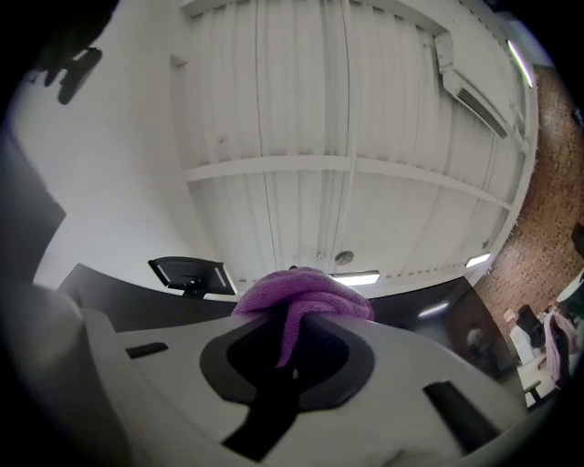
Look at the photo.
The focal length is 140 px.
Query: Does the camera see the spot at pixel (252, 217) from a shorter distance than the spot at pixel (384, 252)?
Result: Yes.
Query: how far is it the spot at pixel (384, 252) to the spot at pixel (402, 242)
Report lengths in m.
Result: 0.30 meters.
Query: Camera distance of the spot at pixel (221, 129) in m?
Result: 0.94 meters.
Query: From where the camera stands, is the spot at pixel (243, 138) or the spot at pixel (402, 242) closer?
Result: The spot at pixel (243, 138).
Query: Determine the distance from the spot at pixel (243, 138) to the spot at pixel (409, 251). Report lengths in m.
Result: 2.52 meters.
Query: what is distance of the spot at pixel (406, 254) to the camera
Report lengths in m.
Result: 1.74 meters.
